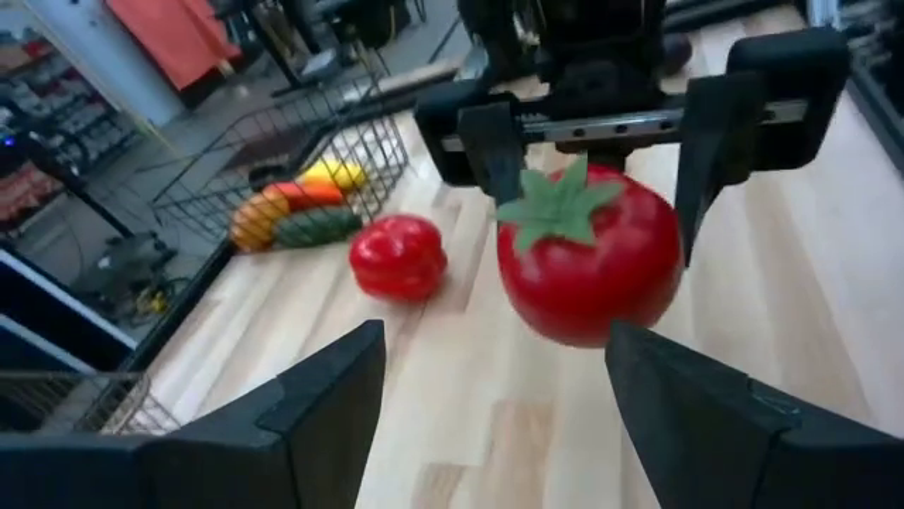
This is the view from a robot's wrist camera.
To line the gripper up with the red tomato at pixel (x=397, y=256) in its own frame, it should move 62 mm left and 78 mm down.
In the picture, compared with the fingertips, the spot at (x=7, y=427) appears lower.
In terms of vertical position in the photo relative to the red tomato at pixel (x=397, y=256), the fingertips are further down.
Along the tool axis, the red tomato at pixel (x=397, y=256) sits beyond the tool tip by 277 mm.
